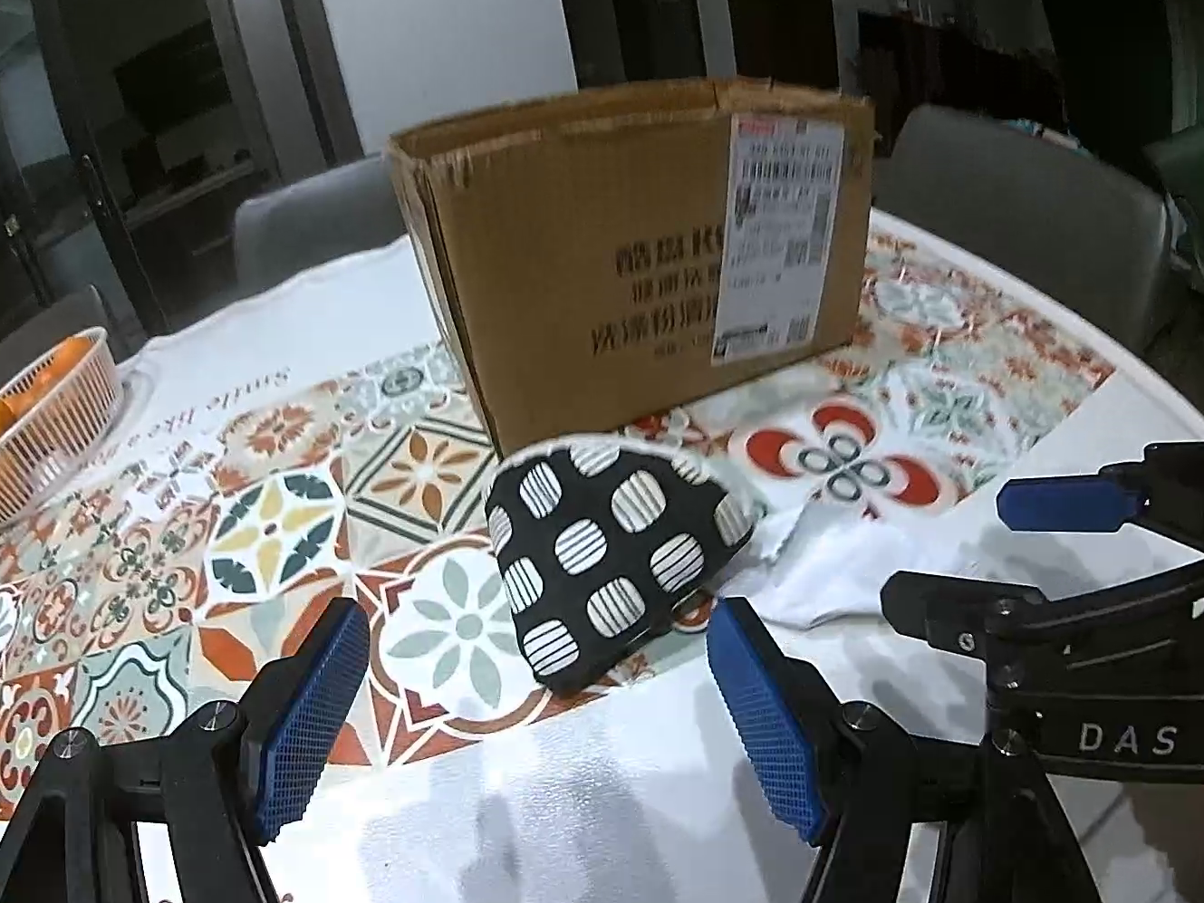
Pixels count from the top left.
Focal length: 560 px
Q: I'm about to grab the black oven mitt. How wide is it?
Options: 51 mm | 82 mm
A: 82 mm
Q: Depth reading at the brown cardboard box?
Options: 316 mm | 491 mm | 204 mm | 764 mm
A: 204 mm
Q: How far does the black oven mitt at column 607, row 533 sit from the brown cardboard box at column 572, row 226?
Options: 117 mm | 169 mm
A: 117 mm
